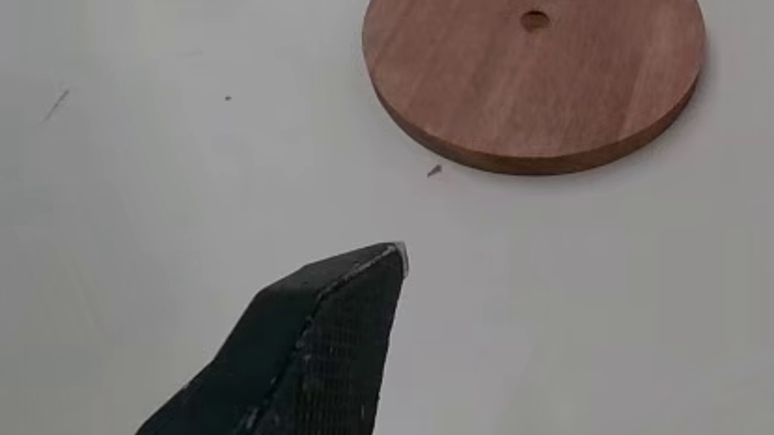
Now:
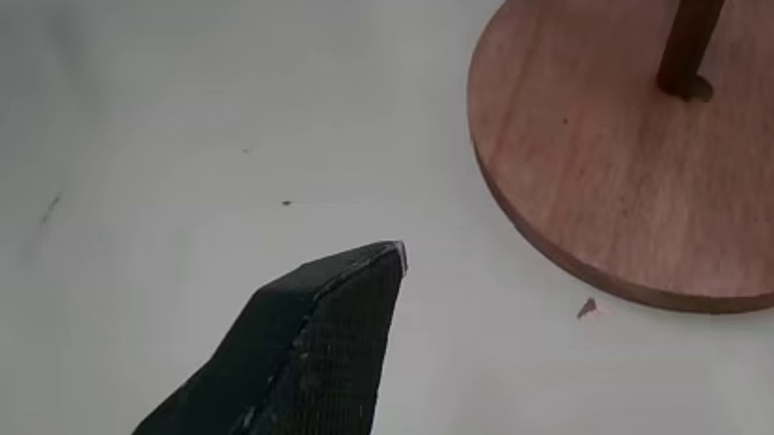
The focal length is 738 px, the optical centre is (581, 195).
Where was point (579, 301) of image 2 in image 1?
[429, 166]
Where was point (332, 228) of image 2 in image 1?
[255, 114]
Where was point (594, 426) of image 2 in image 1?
[421, 240]
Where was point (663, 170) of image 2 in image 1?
[499, 74]
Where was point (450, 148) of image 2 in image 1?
[349, 63]
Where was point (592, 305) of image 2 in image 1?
[438, 168]
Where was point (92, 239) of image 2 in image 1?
[85, 120]
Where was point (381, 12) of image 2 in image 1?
out of view
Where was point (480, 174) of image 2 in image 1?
[368, 81]
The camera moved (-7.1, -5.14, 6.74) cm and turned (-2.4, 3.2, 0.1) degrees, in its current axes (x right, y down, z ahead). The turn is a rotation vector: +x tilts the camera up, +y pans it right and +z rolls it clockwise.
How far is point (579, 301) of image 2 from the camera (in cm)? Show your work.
Match in image 1: (429, 166)
Lens distortion: small
Without the rotation = (429, 166) rotated by (2.4, -3.2, -0.1) degrees = (385, 135)
Disparity in x = 385 - 579 = -194 px
Pixels from centre = 385 - 581 = -196 px
Depth = (focal length · move right - pixels from centre · move ahead) / disparity = (738 · (-7.1) - (-196) · 6.74) / (-194) = (-5239.8 - (-1321.04)) / (-194) = -3918.76 / (-194) = 20.2 cm
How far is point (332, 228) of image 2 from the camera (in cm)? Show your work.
Match in image 1: (255, 114)
Lens distortion: small
Without the rotation = (255, 114) rotated by (2.4, -3.2, -0.1) degrees = (202, 81)
Disparity in y = 81 - 228 = -147 px
Pixels from centre = 81 - 195 = -114 px
Depth = (focal length · move down - pixels from centre · move ahead) / disparity = (738 · (-5.14) - (-114) · 6.74) / (-147) = (-3793.32 - (-768.36)) / (-147) = -3024.96 / (-147) = 20.6 cm
